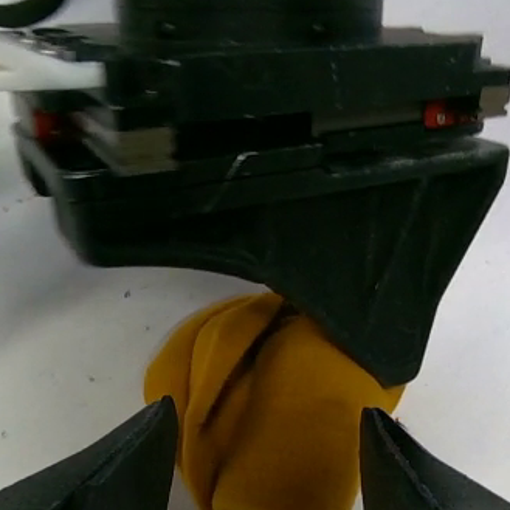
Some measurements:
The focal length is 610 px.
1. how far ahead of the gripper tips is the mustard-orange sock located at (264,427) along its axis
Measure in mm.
9 millimetres
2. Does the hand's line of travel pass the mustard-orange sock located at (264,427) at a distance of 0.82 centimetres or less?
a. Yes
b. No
b
